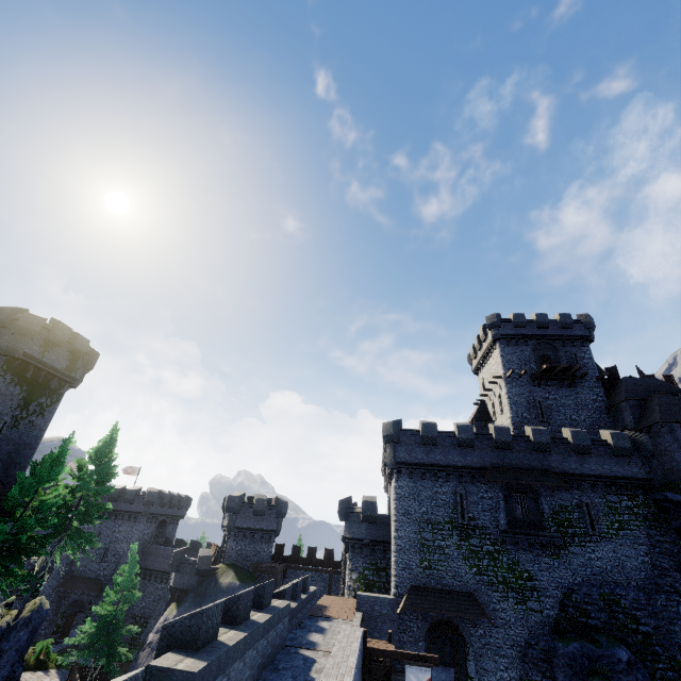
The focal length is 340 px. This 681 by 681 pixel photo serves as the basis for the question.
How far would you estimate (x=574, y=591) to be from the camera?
23.7 meters

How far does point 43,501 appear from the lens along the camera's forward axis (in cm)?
2295

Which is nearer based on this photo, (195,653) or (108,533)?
(195,653)

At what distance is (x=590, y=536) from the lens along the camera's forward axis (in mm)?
25156

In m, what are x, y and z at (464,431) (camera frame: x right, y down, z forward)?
(10.51, 7.72, 28.88)

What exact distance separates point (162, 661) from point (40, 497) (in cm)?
2127

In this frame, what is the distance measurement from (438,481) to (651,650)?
50.4 feet

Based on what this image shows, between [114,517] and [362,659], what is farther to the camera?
[114,517]

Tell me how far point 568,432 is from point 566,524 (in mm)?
6962

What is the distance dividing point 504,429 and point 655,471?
11.1 meters

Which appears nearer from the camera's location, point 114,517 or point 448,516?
point 448,516

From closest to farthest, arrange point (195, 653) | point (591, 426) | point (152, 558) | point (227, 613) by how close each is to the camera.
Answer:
point (195, 653)
point (227, 613)
point (591, 426)
point (152, 558)

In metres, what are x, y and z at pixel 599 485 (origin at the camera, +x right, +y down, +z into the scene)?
(20.32, 11.39, 26.70)

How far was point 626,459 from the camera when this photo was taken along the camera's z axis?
88.8 feet

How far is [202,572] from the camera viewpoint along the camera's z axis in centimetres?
3478

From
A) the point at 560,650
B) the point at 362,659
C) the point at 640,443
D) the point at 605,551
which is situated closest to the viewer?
the point at 362,659

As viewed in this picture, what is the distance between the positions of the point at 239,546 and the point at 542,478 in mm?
31388

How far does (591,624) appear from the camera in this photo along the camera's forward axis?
2245 centimetres

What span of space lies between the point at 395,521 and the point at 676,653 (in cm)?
1829

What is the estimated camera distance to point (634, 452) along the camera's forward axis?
27.2 m

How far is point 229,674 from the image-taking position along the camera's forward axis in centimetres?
1003

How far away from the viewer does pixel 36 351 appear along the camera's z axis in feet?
92.0

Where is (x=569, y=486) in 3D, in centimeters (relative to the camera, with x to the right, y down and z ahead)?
(1810, 1155, 2688)
